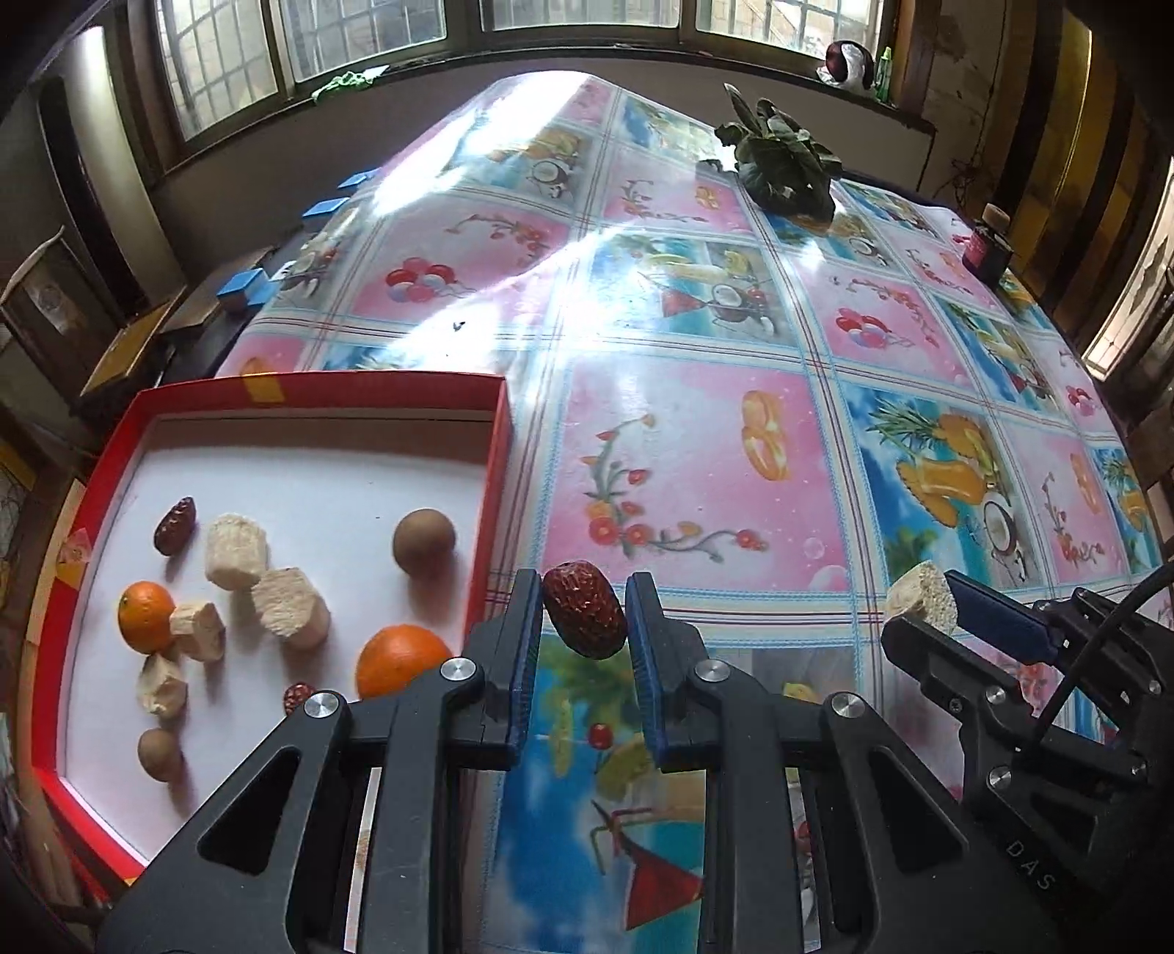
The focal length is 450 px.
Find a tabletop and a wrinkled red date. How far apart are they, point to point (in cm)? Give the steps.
Tabletop: at (698, 455), depth ~ 19.8 cm
Wrinkled red date: at (584, 609), depth ~ 11.2 cm
Offset across the image ~ 6.8 cm
Depth offset = 19.8 - 11.2 = 8.6 cm
Distance = sqrt(offset across the image**2 + depth offset**2) = sqrt(6.8**2 + 8.6**2) = 11.0 cm
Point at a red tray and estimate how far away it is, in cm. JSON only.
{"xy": [500, 455], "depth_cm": 17.4}
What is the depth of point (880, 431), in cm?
20.6
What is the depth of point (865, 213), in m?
0.380
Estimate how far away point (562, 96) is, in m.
0.365
